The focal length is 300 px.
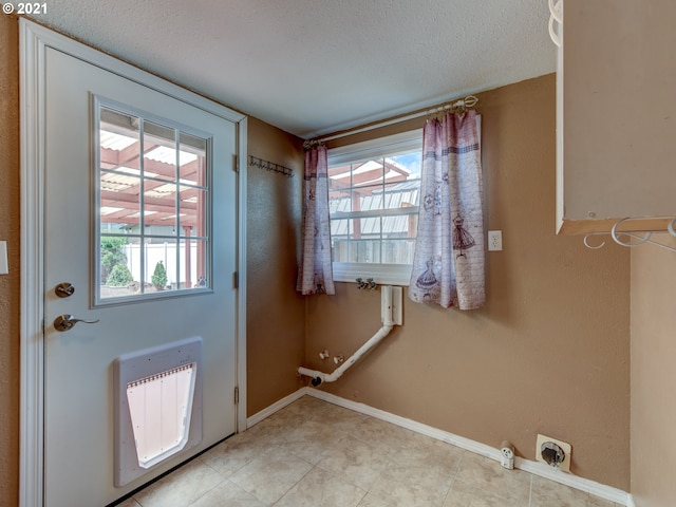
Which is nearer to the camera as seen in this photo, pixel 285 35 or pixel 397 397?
pixel 285 35

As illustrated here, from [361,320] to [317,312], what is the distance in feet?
1.42

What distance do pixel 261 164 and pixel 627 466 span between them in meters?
2.67

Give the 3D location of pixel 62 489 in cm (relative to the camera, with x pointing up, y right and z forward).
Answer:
(-103, -120, 131)

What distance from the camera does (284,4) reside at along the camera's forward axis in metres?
1.17

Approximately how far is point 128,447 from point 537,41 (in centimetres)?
272

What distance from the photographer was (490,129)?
1765mm

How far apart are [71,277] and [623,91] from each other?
1.93m

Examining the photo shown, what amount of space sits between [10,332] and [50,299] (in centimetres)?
16

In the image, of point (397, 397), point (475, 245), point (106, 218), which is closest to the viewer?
point (106, 218)

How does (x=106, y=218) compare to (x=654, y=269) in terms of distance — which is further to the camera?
(x=106, y=218)

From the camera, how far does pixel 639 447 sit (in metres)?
1.31

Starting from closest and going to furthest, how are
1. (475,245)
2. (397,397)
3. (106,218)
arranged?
(106,218) → (475,245) → (397,397)

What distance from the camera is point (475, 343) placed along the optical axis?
1.83 m

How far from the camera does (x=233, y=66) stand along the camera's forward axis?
1.55 metres

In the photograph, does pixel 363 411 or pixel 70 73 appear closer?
pixel 70 73

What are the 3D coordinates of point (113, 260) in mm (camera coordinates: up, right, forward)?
(-34, -1101, 1476)

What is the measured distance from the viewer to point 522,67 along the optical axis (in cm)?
155

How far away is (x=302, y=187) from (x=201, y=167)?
2.83ft

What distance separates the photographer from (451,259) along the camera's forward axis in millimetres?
1776

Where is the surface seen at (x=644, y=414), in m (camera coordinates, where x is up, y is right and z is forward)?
(-0.66, 1.26, 1.24)

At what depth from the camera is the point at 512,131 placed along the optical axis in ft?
5.58

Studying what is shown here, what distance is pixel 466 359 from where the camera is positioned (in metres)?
1.86
